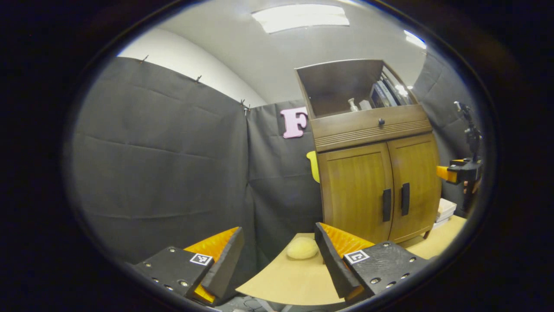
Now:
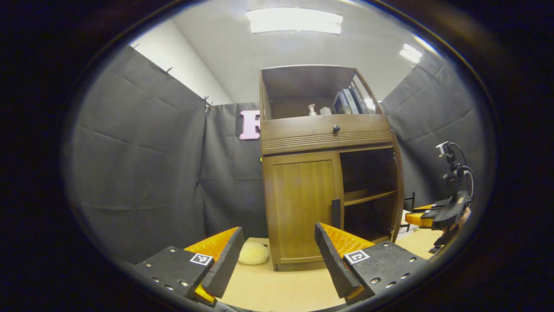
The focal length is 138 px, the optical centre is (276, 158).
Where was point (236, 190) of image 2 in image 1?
[285, 188]
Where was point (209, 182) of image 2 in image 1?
[258, 182]
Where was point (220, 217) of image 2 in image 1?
[269, 215]
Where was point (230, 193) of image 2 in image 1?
[279, 191]
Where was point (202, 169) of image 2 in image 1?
[250, 170]
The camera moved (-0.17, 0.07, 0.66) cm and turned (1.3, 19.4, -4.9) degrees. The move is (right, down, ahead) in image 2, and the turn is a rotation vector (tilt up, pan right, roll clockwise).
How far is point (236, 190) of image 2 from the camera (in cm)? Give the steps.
In image 1: (285, 188)
Lens distortion: too large to triangulate
Estimated depth ~ 81.6 cm
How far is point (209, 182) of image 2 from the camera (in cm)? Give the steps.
In image 1: (258, 182)
Lens distortion: too large to triangulate
Estimated depth ~ 80.6 cm
